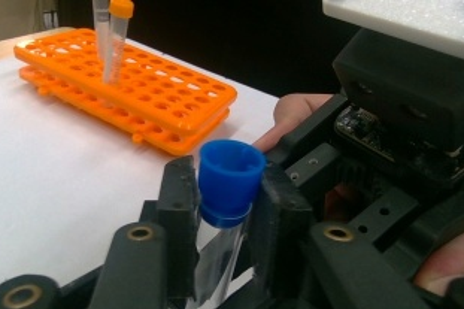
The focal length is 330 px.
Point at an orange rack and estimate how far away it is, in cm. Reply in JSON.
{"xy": [166, 103], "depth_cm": 32.8}
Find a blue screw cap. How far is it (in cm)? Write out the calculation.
Location: (232, 160)
Edge pixels: (227, 228), (234, 140)
Apparent size = √((234 - 227)² + (228 - 140)²) = 88 px
Actual size ≈ 2.6 cm
Distance from the camera = focal length × actual size / apparent size = 330 × 2.6 / 88 = 9.8 cm
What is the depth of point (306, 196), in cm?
14.5
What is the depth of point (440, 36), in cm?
8.6
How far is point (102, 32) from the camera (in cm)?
36.1
